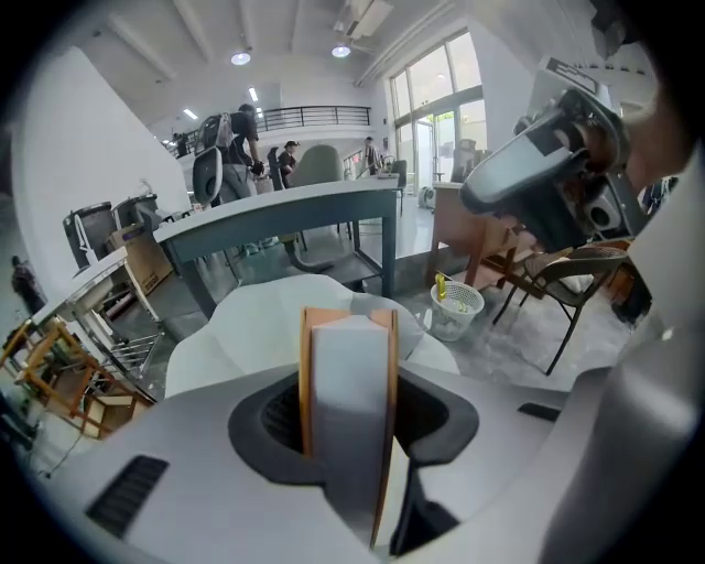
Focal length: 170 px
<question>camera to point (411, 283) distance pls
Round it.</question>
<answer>1.3 metres</answer>
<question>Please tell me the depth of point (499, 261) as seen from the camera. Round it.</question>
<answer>1.3 metres</answer>
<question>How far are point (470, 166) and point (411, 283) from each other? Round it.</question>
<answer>2.5 metres</answer>
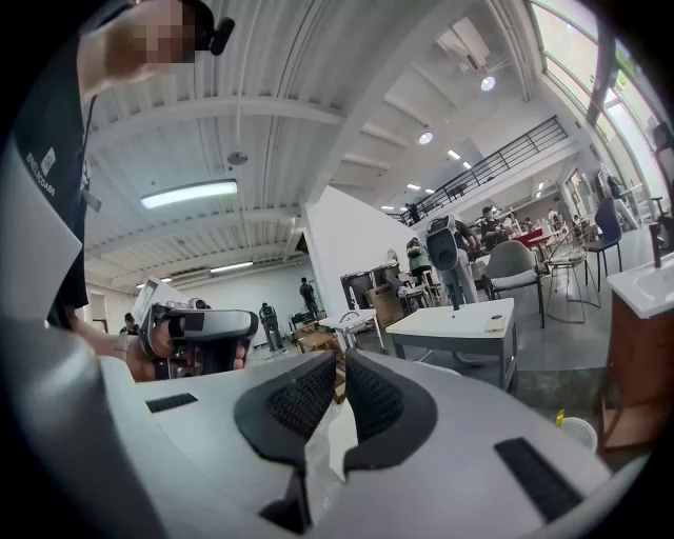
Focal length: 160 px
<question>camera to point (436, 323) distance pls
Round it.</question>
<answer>0.9 metres</answer>
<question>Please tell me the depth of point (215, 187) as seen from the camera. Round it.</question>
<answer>1.6 metres</answer>
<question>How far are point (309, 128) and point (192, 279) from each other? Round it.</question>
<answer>5.2 metres</answer>
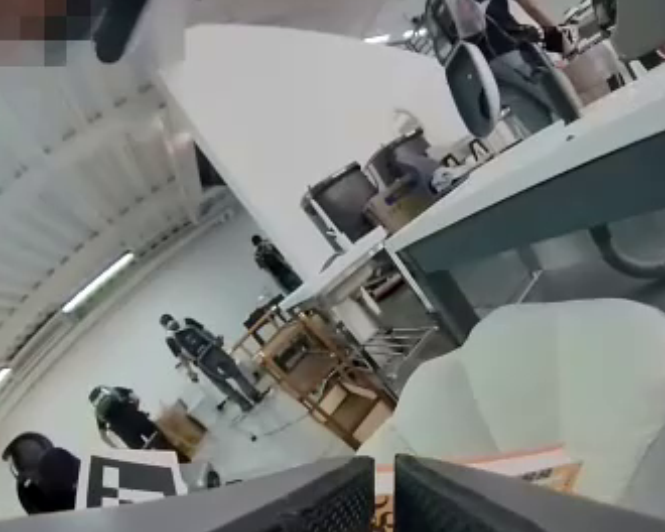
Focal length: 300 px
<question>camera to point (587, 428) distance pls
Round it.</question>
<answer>0.4 metres</answer>
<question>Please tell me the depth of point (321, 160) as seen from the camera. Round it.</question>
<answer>3.1 metres</answer>
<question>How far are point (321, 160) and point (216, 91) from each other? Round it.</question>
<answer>1.2 metres</answer>
